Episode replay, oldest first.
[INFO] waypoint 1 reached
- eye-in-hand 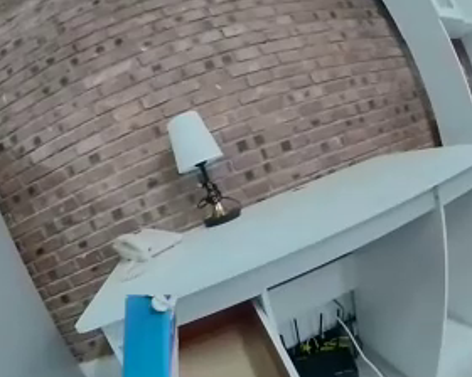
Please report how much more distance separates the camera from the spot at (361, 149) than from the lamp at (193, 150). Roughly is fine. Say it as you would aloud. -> Forty centimetres
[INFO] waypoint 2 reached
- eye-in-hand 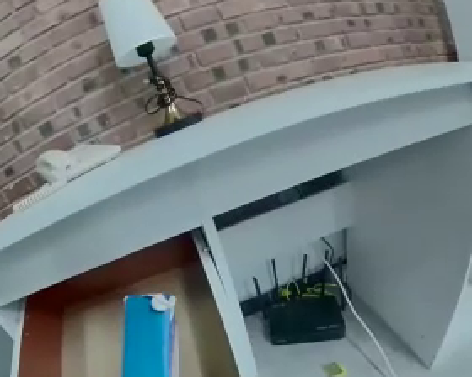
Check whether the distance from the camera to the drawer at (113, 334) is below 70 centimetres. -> Yes
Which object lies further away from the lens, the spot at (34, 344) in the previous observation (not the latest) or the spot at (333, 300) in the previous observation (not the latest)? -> The spot at (333, 300) in the previous observation (not the latest)
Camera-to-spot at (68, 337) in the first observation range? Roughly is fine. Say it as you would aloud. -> Seventy-eight centimetres
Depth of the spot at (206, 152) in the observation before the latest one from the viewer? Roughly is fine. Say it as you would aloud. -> Eighty-three centimetres
